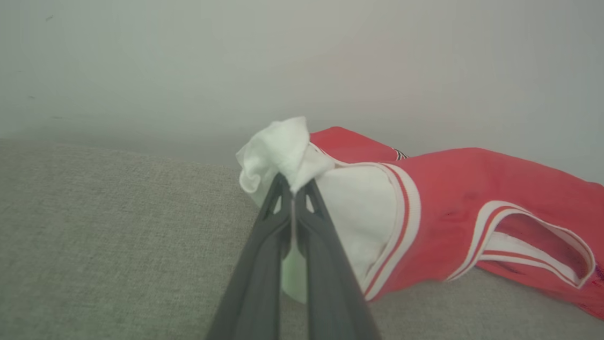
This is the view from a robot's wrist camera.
Tell me if point <410, 143> is nearer to the camera than 50 cm.
Answer:
Yes.
Tell me if point <152, 22> is nearer to the camera than 20 cm.
Answer:
No.
Tell me if point <560, 129> is nearer to the camera than 76 cm.
Answer:
Yes.
Tell me if point <289, 8> is nearer to the camera than 59 cm.
Answer:
Yes.
Tell me if point <232, 107> is nearer to the camera than 20 cm.
Answer:
No.
Tell me if point <408, 127> is nearer to the camera than 53 cm.
Answer:
Yes.
